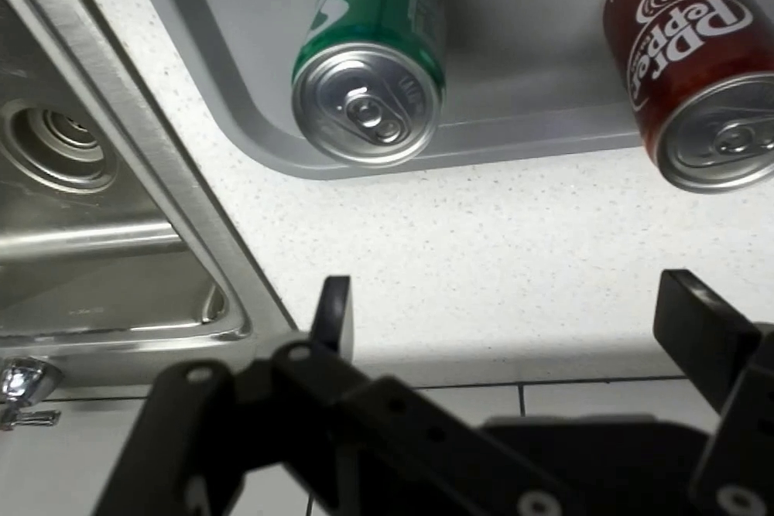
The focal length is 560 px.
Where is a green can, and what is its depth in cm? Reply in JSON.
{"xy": [371, 83], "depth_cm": 19.3}
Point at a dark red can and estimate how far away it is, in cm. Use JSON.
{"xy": [703, 60], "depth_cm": 19.6}
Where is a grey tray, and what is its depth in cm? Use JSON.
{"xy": [516, 68], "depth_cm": 30.2}
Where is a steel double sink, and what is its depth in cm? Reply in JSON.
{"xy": [162, 168], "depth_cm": 37.5}
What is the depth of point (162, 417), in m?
0.095
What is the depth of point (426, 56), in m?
0.192
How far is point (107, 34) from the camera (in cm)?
30.7
